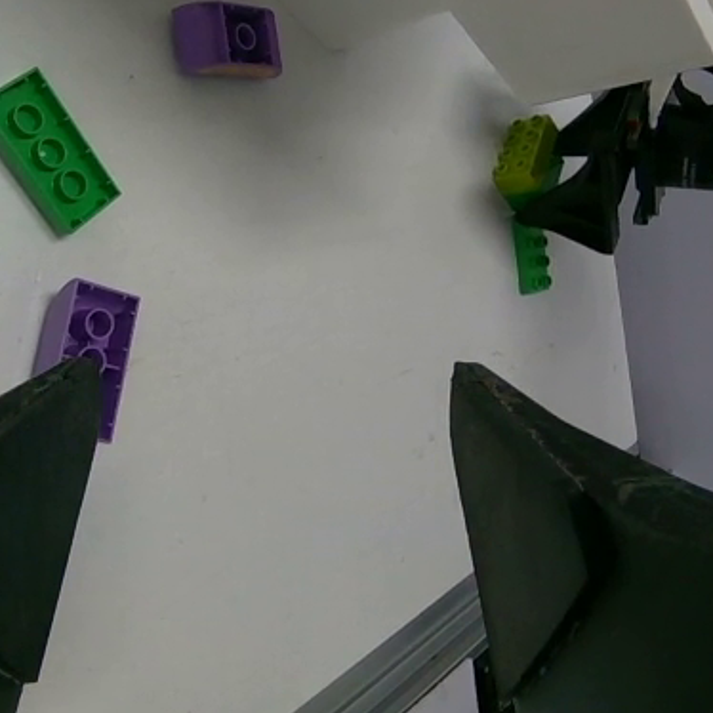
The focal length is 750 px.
Which side should I shove the purple brick @ column 222, row 39 from, right or left, so it slides out of the frame across the more distant side edge?

left

If this photo were mirrored horizontally, which would appear on the right, the purple brick @ column 222, row 39 or the green brick @ column 21, row 115?

the green brick

Left or right: which direction should I push the green brick @ column 21, row 115 to close its gap with the photo's centre line?

right

